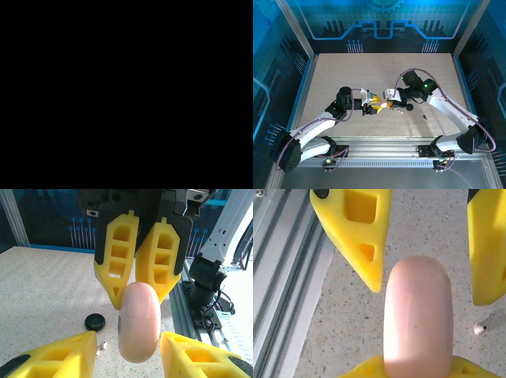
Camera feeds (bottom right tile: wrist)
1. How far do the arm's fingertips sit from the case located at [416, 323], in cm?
Estimated at 3.0 centimeters.
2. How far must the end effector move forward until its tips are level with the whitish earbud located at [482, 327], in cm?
That'd be 19.4 centimeters.
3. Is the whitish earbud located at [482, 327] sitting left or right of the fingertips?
Right, that's it.
